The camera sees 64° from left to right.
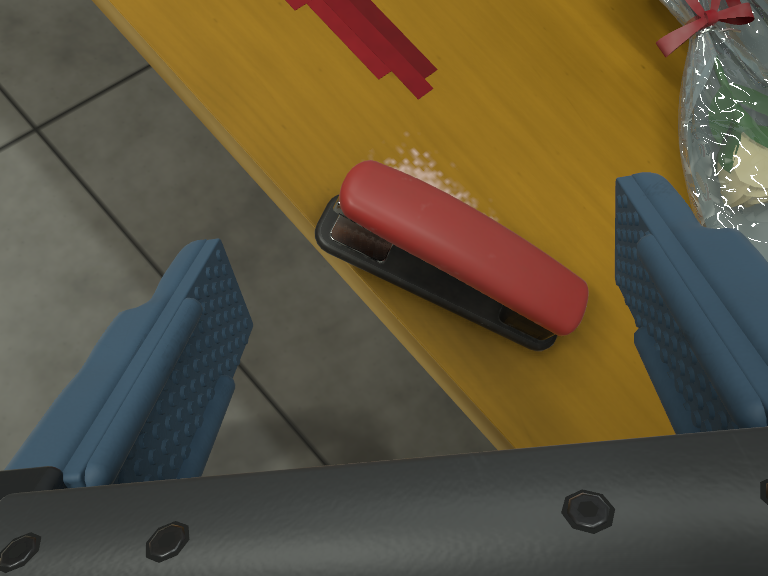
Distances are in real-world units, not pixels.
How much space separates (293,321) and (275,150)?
758 millimetres

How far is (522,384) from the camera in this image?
340mm

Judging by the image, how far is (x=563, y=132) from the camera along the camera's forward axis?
1.312 ft

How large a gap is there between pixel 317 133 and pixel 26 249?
2.891ft

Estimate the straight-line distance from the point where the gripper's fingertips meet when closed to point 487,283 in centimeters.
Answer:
15.1

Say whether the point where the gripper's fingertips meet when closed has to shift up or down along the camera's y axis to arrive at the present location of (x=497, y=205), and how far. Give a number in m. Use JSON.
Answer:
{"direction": "up", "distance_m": 0.043}

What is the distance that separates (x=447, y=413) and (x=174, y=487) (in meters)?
1.06

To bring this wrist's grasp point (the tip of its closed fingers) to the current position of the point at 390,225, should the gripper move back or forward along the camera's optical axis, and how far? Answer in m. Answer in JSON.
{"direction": "forward", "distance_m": 0.137}

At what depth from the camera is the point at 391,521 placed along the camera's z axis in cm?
6.1

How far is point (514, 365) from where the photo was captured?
13.48 inches

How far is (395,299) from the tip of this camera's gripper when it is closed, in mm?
187

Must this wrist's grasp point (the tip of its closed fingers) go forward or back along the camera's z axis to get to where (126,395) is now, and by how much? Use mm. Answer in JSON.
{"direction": "back", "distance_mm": 48}

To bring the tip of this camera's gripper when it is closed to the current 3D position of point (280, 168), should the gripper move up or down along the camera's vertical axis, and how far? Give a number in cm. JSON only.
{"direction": "up", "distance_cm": 6.1}

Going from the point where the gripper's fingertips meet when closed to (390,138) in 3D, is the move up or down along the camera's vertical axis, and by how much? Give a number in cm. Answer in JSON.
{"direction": "up", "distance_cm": 8.3}

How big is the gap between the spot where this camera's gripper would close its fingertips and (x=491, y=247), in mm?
153

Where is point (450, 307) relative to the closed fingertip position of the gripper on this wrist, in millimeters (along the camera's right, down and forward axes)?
(28, 18, 185)

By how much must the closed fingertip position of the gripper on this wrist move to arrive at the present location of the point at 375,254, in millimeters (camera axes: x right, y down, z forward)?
(-13, -11, 183)

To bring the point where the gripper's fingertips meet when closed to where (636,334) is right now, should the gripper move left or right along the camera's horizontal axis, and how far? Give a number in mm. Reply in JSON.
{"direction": "right", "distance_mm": 44}

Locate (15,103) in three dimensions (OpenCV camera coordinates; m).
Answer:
(-0.670, -0.336, 1.111)

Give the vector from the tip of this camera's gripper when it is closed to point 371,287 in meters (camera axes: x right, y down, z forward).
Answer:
(-0.015, 0.007, 0.186)
